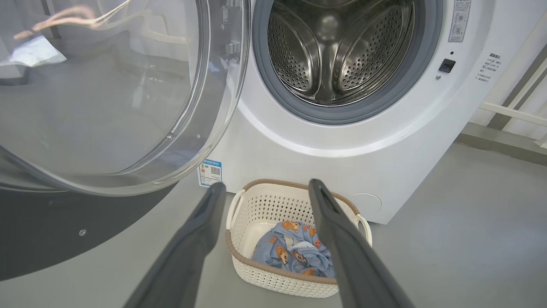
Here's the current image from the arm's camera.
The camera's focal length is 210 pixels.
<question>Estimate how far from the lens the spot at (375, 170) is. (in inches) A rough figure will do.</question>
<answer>Roughly 19in.</answer>
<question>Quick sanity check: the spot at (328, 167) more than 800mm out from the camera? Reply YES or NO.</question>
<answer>NO</answer>
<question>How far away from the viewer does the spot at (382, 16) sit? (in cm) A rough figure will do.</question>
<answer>Depth: 56cm.</answer>
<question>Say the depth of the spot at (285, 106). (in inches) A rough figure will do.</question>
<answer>Close to 18in.</answer>
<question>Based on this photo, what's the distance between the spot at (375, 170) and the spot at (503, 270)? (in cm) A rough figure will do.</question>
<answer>It comes to 50cm.</answer>
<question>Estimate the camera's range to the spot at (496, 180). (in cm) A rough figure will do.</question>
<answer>Estimated at 91cm.</answer>
